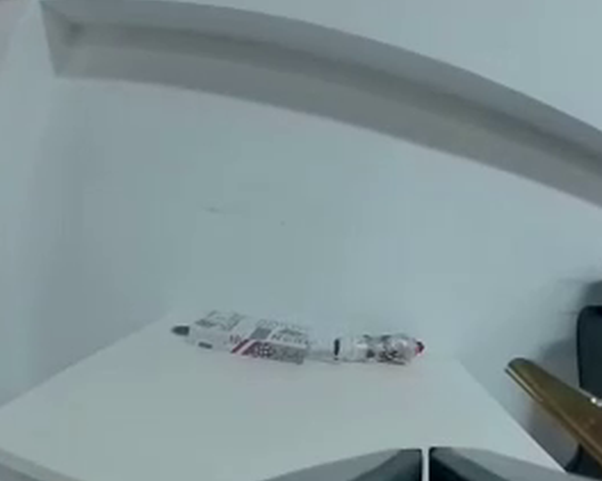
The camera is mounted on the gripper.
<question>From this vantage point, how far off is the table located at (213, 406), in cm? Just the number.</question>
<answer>51.5</answer>
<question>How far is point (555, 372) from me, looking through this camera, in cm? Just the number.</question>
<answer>83.6</answer>
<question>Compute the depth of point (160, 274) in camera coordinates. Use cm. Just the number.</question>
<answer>92.7</answer>
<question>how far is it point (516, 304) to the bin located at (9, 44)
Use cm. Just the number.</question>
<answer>no bin in this image</answer>
